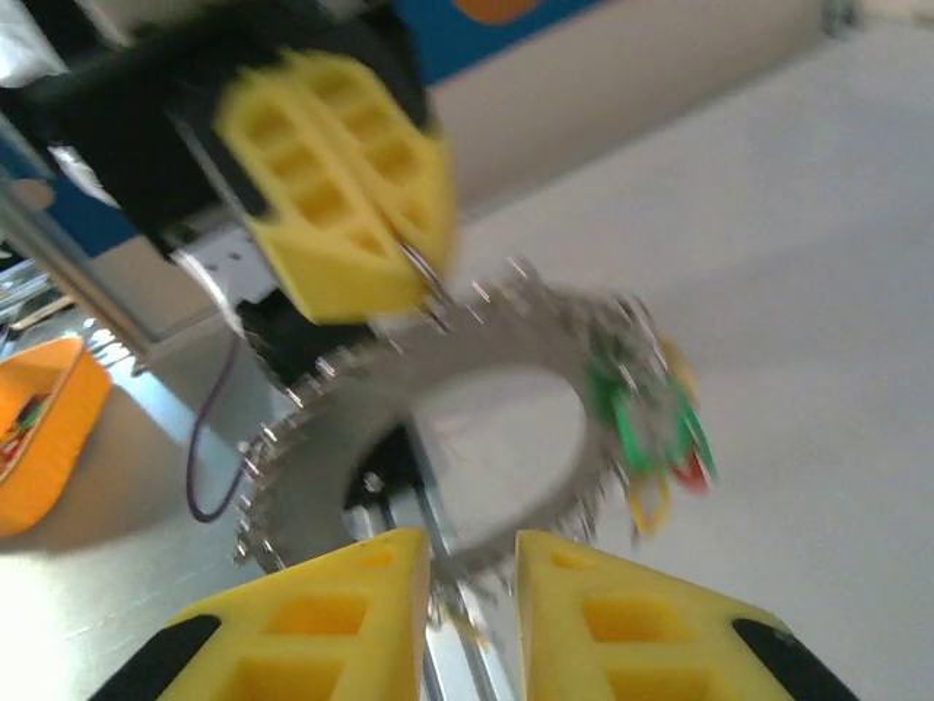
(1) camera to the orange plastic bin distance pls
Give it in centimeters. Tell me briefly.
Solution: Roughly 62.2 cm from the viewpoint.
